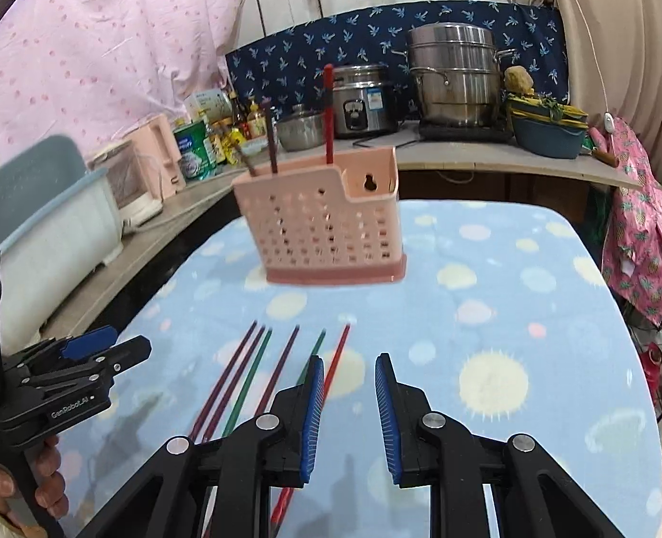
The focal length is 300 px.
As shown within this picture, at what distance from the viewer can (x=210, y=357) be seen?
0.308 metres

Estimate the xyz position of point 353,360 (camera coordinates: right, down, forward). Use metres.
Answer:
(0.020, 0.085, 0.265)

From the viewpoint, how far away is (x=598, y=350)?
0.624ft

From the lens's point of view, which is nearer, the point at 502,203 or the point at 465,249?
the point at 465,249

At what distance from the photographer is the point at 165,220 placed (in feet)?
1.854

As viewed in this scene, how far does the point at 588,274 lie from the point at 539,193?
0.504m

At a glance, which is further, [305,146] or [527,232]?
[305,146]

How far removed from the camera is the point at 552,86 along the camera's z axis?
0.693 meters

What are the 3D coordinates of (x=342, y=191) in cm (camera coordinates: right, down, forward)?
(1.1, -8.0, 29.6)

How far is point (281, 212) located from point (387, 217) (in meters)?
0.118

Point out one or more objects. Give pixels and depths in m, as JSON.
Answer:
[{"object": "rice cooker", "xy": [364, 101], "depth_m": 0.846}, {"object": "pink perforated utensil holder", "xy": [323, 219], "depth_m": 0.321}]

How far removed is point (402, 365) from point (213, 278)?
33.0cm

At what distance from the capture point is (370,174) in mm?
339

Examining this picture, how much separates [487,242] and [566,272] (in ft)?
0.397

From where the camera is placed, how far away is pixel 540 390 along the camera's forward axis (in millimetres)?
185

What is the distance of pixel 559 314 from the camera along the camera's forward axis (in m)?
0.240

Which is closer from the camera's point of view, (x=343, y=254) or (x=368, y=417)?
(x=368, y=417)

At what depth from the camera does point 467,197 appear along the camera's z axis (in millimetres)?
735
